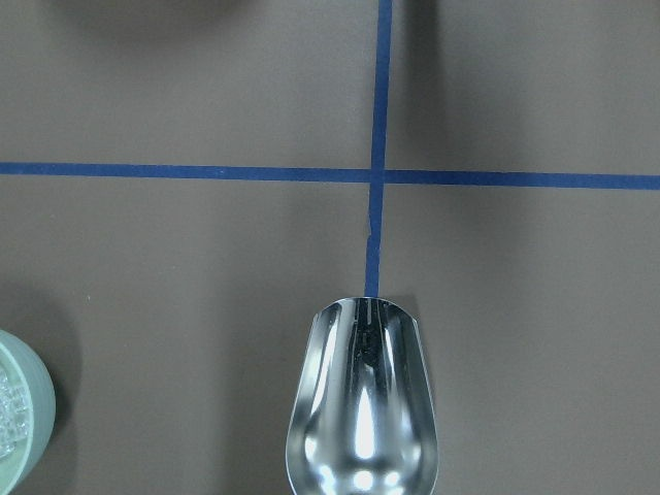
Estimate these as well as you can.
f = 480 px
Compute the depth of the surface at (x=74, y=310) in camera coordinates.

In this image, the depth of the surface at (x=74, y=310) is roughly 376 millimetres.

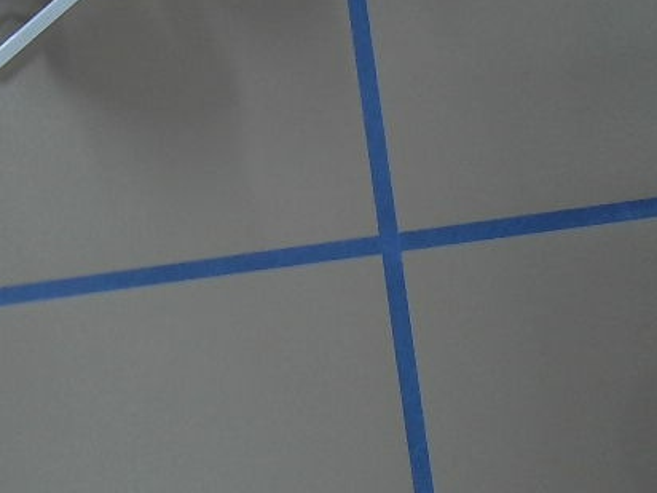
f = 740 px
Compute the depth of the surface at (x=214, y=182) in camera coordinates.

In this image, the depth of the surface at (x=214, y=182) is roughly 394 millimetres.

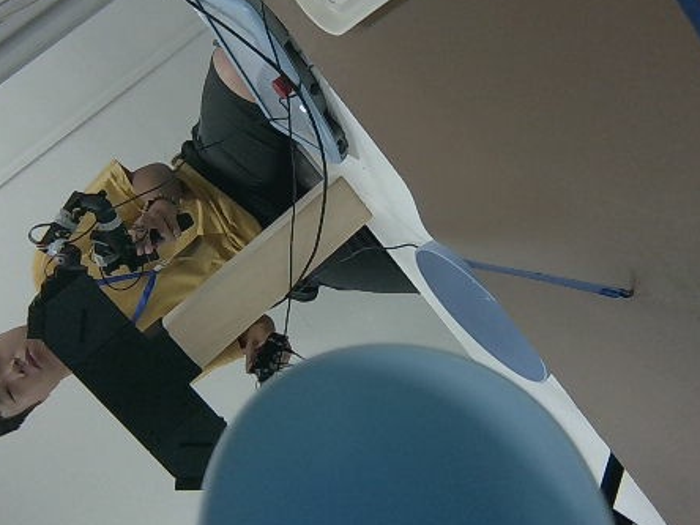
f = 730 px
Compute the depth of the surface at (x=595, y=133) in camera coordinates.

In this image, the depth of the surface at (x=595, y=133) is roughly 367 millimetres.

